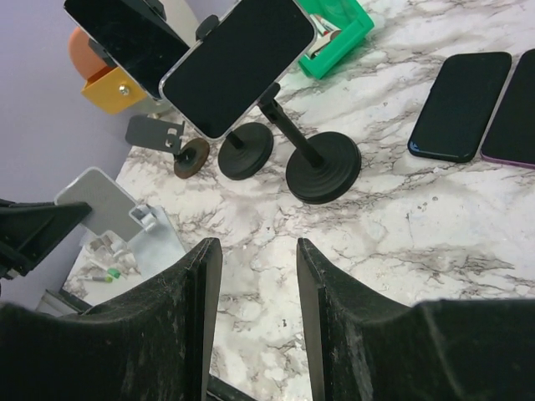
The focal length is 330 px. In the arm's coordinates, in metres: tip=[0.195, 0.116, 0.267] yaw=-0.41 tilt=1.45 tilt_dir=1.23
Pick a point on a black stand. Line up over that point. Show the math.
Black stand: at (323, 167)
Spot straight below the gripper: (399, 333)
Offset right in the image ≈ -0.050 m
Offset up in the image ≈ 0.220 m
Image right, in the arm's axes = (cos(yaw), sin(yaw)) = (cos(-0.41), sin(-0.41)) = (0.917, -0.399)
Image up, in the arm's axes = (-sin(yaw), cos(yaw)) = (0.399, 0.917)
Move = offset right · image right + offset up · image up = -0.050 · (0.917, -0.399) + 0.220 · (0.399, 0.917) = (0.042, 0.222) m
New position = tip + move = (0.195, 0.116) + (0.042, 0.222) = (0.237, 0.338) m
Length of the move = √(0.042² + 0.222²) = 0.226 m
Lined up to begin with (within 0.02 m)? 0.226 ≥ 0.02, so no
